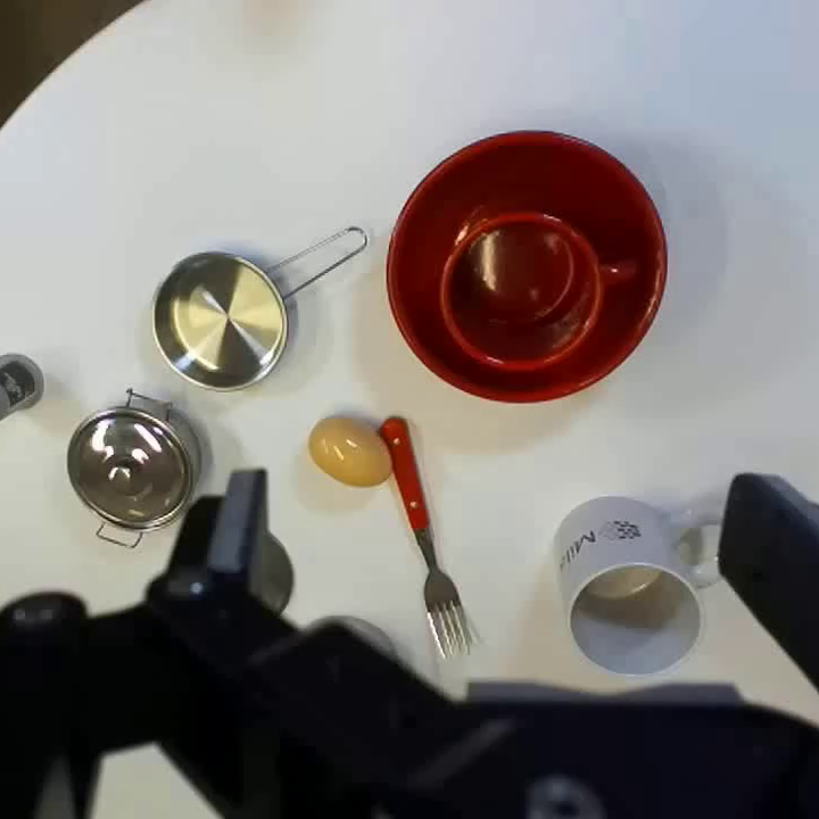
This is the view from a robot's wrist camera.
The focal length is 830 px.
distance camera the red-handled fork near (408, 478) 59.7 centimeters
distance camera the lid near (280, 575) 65.0 centimeters
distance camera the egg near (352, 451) 57.1 centimeters
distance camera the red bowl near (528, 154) 49.7 centimeters
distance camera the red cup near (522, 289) 55.0 centimeters
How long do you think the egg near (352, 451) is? 6.2 centimeters
